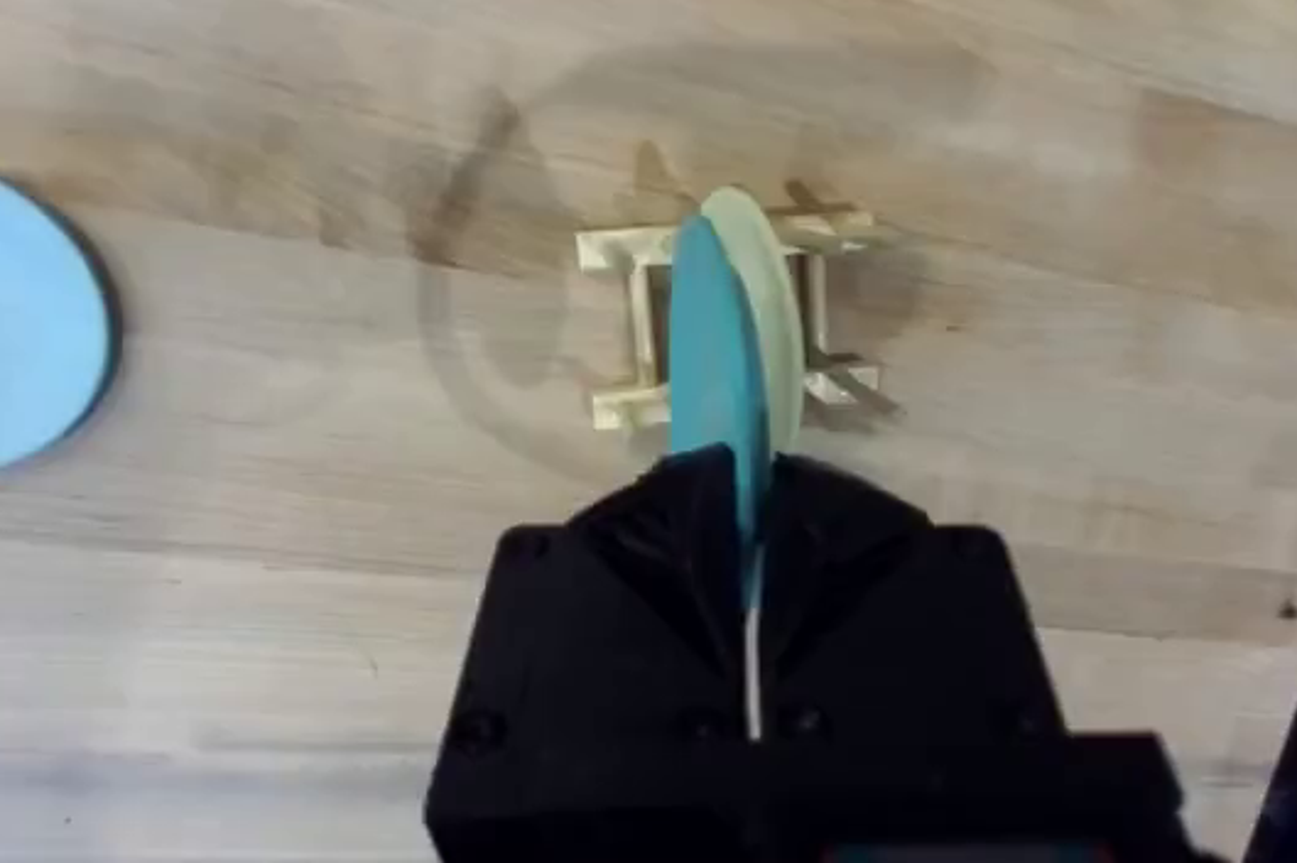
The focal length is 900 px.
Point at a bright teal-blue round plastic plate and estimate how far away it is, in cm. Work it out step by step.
Position in the image: (30, 327)
Edge pixels: (30, 202), (30, 454)
Size in the image = 454 - 202 = 252 px
Actual size ≈ 9.4 cm
Depth = focal length · actual size / size in the image = 900 · 9.4 / 252 = 33.6 cm
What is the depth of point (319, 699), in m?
0.394
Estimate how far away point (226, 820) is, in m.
0.398
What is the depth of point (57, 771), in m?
0.376
